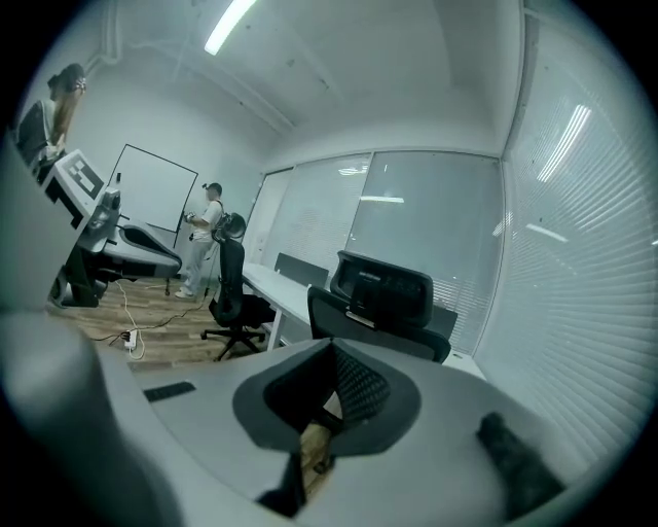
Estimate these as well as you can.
Give the depth of the person at [205, 238] relative to the camera. In feet, please.
6.0 feet

Need the closer of pixel [441, 361] and pixel [236, 345] to the camera.
pixel [441, 361]

Please report the distance between the lens and pixel [461, 176]. In feet, please.
3.3 feet

Tell me the distance from the camera to pixel [425, 133]. In feet, please.
4.0 feet

Please identify which of pixel [264, 235] and pixel [342, 215] is nearest the camera.
pixel [342, 215]

Guess how far pixel [328, 139] is from the lens. In feet, please.
6.5 feet

